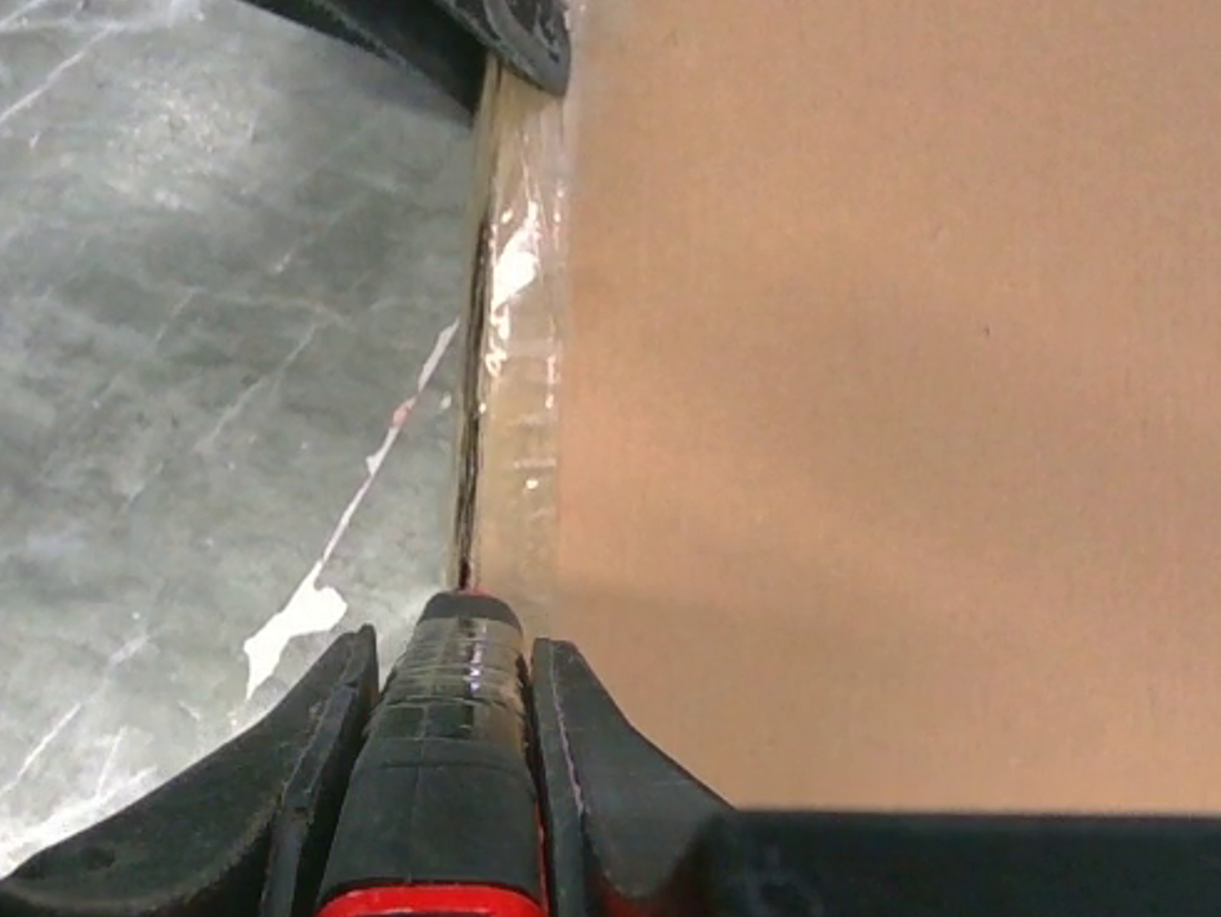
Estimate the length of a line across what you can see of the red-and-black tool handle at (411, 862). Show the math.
True span ≈ 1.7 cm
Edges: (327, 862), (541, 862)
Span in pixels = 541 − 327 = 214 px
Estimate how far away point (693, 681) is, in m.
0.225
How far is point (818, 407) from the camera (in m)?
0.235
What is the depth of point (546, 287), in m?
0.235
